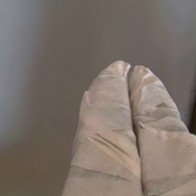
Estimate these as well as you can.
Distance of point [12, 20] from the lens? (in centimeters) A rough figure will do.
40 cm

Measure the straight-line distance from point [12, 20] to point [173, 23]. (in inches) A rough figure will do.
9 in

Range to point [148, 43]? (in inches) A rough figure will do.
21 in

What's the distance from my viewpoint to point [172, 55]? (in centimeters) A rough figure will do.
57 cm

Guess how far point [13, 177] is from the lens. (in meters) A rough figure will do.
0.56 m

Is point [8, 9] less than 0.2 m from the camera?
nope

